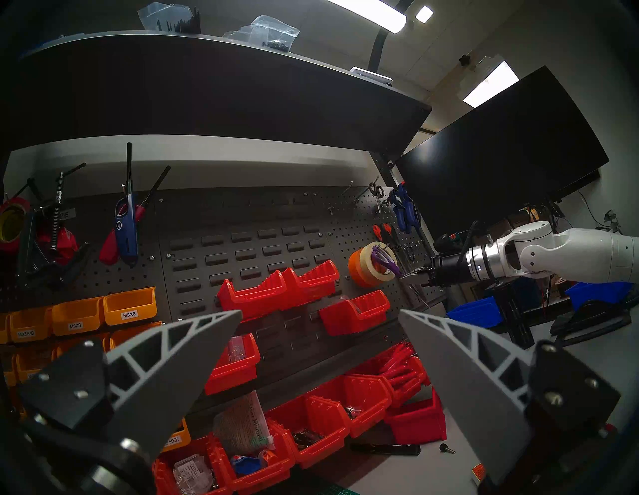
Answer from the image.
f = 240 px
Prompt: Identify the one closer to the camera: the surface at (321, 303) or the surface at (428, 432).
a: the surface at (321, 303)
b: the surface at (428, 432)
Response: b

Prompt: What is the distance between the surface at (468, 75) and the surface at (180, 102), measured point to point?
a: 123.8 cm
b: 27.9 cm
c: 13.2 cm
d: 58.8 cm
Response: a

Prompt: What depth would a depth sensor at the camera report for the surface at (468, 75)?
a: 48.3 cm
b: 99.0 cm
Response: b

Prompt: Report the depth value at the surface at (533, 189).
a: 29.0 cm
b: 131.5 cm
c: 61.7 cm
Response: c

